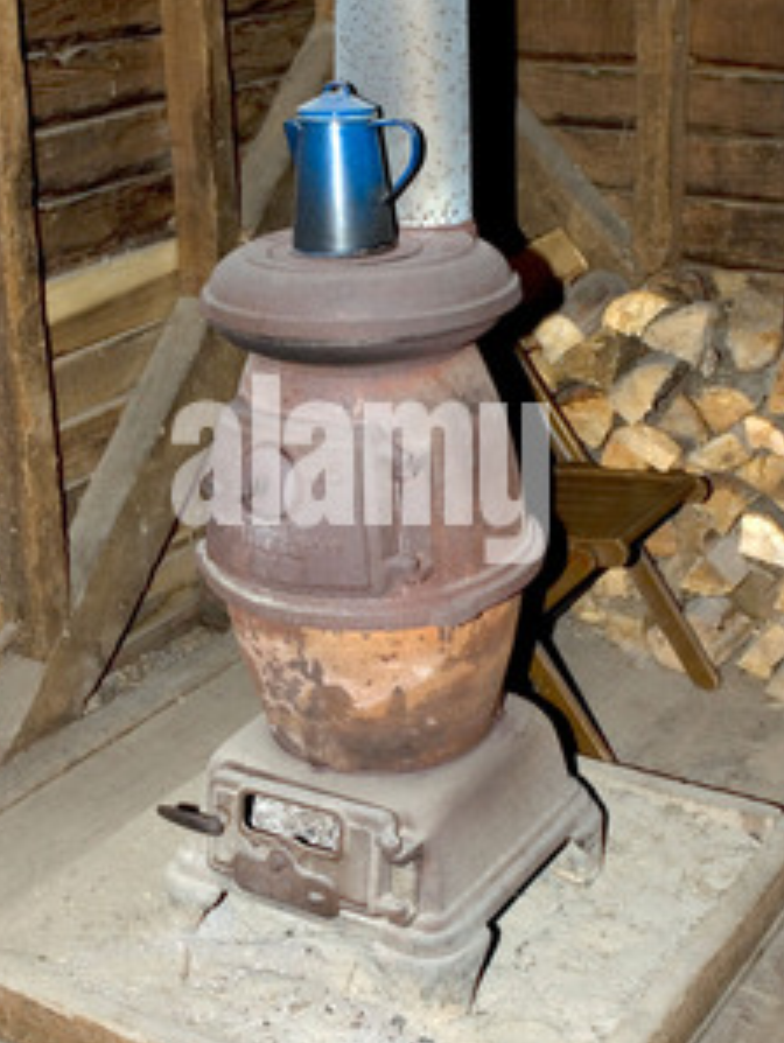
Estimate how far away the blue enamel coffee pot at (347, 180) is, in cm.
247.3
